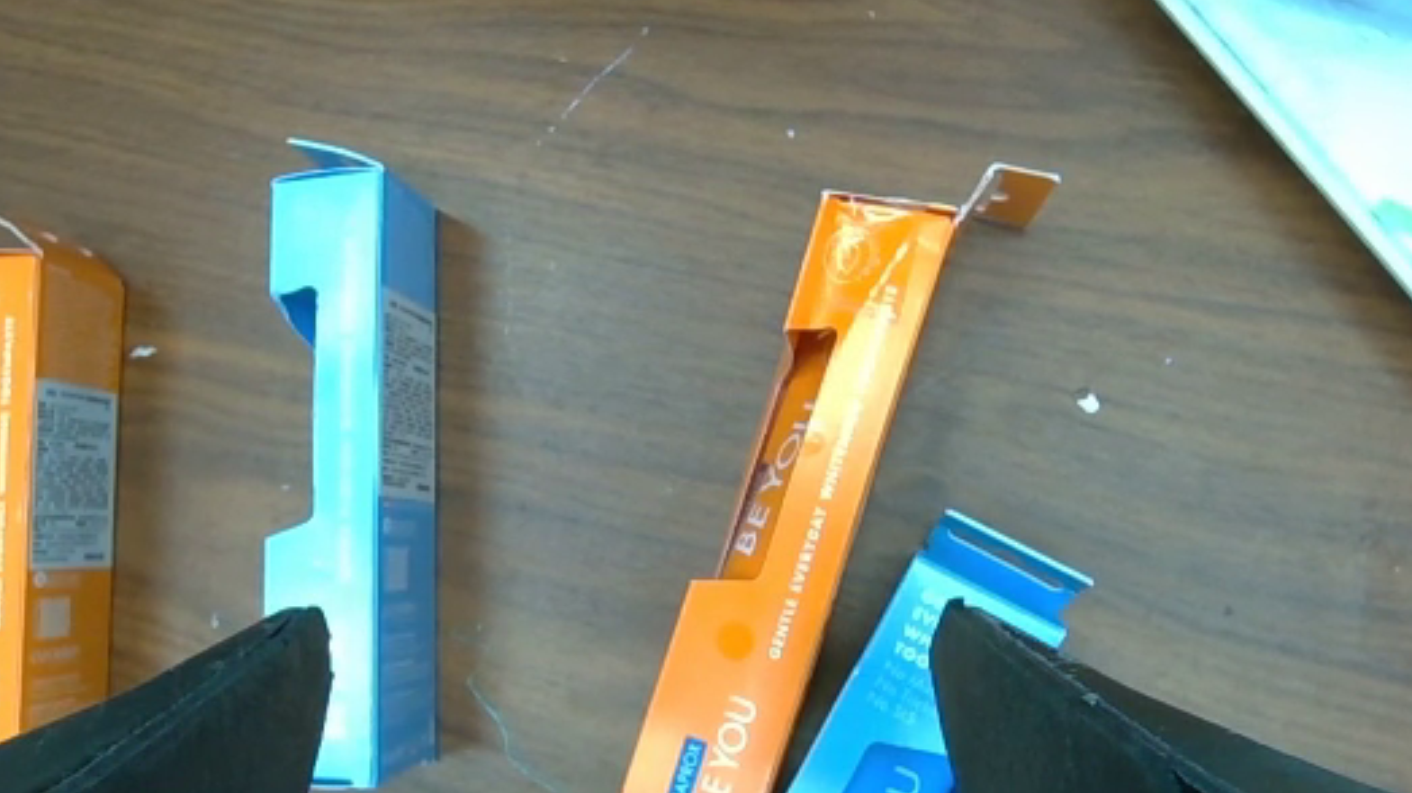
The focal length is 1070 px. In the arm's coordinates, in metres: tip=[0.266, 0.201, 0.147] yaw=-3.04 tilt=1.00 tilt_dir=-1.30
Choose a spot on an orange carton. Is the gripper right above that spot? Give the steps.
Orange carton: pixel (751, 627)
Spot straight below the gripper: (739, 622)
Offset right in the image ≈ 0.003 m
Offset up in the image ≈ -0.001 m
Image right, in the arm's axes = (cos(yaw), sin(yaw)) = (cos(-3.04), sin(-3.04)) = (-0.995, -0.101)
Image up, in the arm's axes = (-sin(yaw), cos(yaw)) = (0.101, -0.995)
Move = offset right × image right + offset up × image up = 0.003 × (-0.995, -0.101) + (-0.001) × (0.101, -0.995) = (-0.003, 0.001) m
Target = tip + move = (0.266, 0.201) + (-0.003, 0.001) = (0.263, 0.202) m
Distance to move = √((-0.003)² + 0.001²) = 0.003 m
Lined up (within 0.02 m)? 0.003 < 0.02, so yes
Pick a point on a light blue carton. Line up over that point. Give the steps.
Light blue carton: pixel (355, 236)
Spot straight below the gripper: (739, 622)
Offset right in the image ≈ -0.098 m
Offset up in the image ≈ 0.098 m
Image right, in the arm's axes = (cos(yaw), sin(yaw)) = (cos(-3.04), sin(-3.04)) = (-0.995, -0.101)
Image up, in the arm's axes = (-sin(yaw), cos(yaw)) = (0.101, -0.995)
Move = offset right × image right + offset up × image up = -0.098 × (-0.995, -0.101) + 0.098 × (0.101, -0.995) = (0.107, -0.088) m
Target = tip + move = (0.266, 0.201) + (0.107, -0.088) = (0.373, 0.113) m
Distance to move = √(0.107² + (-0.088)²) = 0.139 m
Lined up already (within 0.02 m)? 0.139 ≥ 0.02, so no
